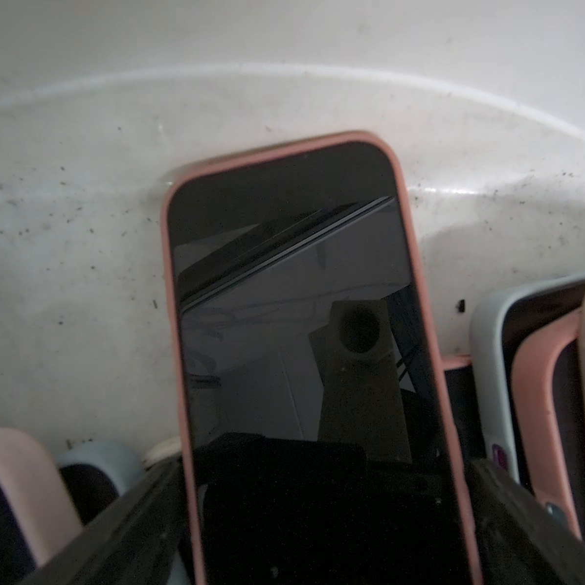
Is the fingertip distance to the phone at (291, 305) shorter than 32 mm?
No
